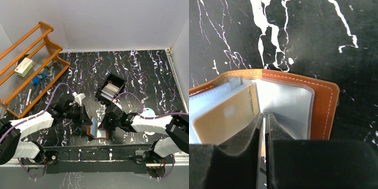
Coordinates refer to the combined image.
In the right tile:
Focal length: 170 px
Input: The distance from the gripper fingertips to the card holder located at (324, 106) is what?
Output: ~56mm
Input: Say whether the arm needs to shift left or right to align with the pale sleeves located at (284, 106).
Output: right
